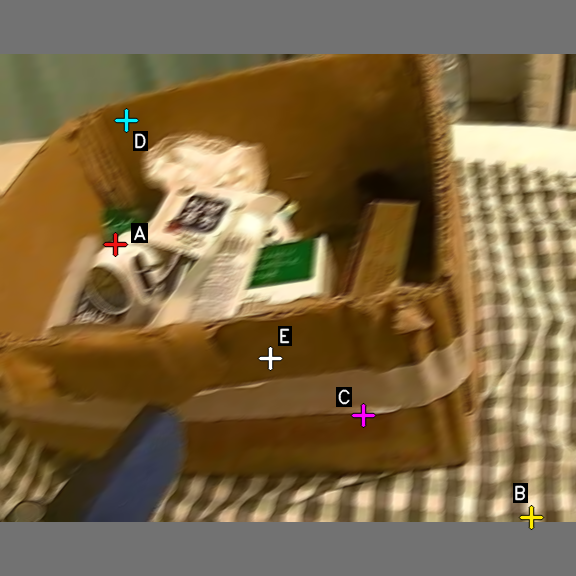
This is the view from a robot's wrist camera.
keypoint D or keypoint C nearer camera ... keypoint C
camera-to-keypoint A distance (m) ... 0.294
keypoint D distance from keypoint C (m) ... 0.280
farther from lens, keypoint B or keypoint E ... keypoint B
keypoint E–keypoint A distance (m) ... 0.171
